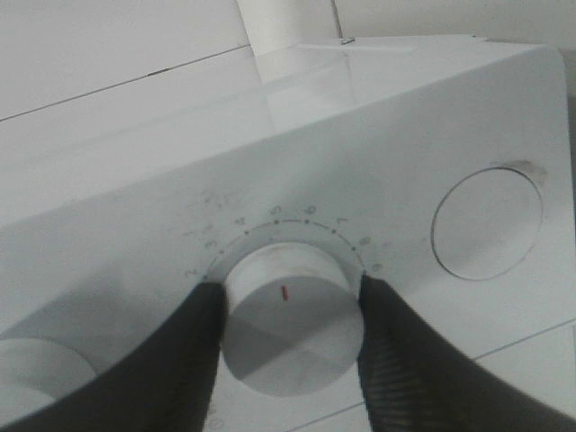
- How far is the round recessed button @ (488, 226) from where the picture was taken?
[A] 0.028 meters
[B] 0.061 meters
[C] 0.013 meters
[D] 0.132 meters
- D
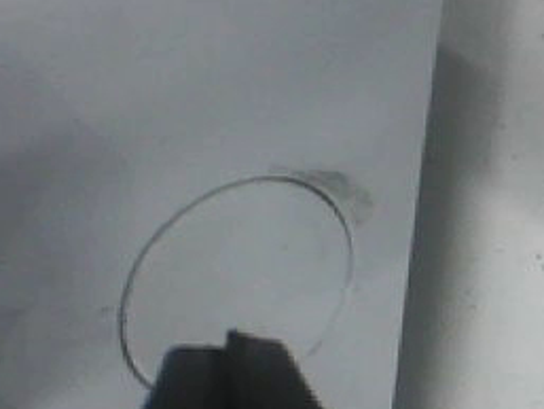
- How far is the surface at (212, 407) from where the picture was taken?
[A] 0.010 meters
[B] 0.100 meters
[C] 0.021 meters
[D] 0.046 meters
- B
